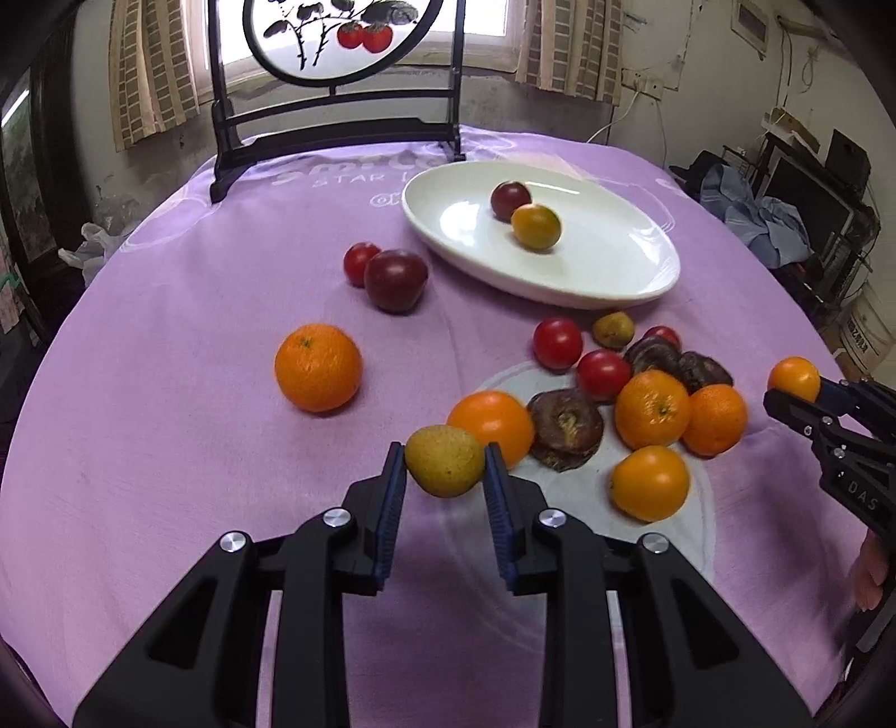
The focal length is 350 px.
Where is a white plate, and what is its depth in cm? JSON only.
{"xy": [614, 256], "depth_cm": 27.9}
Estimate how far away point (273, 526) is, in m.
0.13
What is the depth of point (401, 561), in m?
0.13
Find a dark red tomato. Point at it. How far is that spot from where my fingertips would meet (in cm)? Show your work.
Where the fingertips would meet: pixel (442, 458), depth ~ 13.1 cm
Dark red tomato: pixel (558, 337), depth ~ 18.4 cm
Forward = object depth - fingertip depth = 18.4 - 13.1 = 5.3 cm
Right of the fingertips ~ 6.5 cm
Down from the fingertips ~ -5.2 cm
Total distance = sqrt(forward**2 + right**2 + down**2) = sqrt(5.3**2 + 6.5**2 + (-5.2)**2) = 9.9 cm
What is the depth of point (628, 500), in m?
0.13
